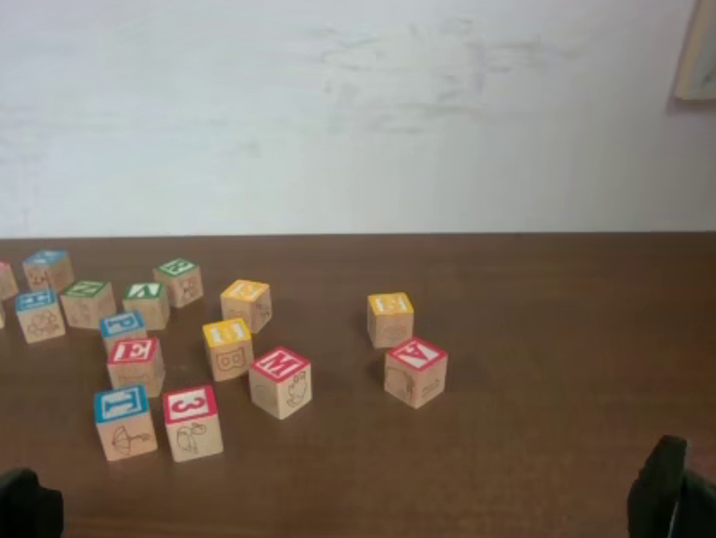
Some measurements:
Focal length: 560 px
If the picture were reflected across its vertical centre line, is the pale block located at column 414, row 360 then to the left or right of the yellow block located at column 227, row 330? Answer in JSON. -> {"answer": "left"}
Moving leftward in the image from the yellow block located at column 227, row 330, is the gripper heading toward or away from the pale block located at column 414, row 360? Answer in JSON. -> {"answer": "away from"}
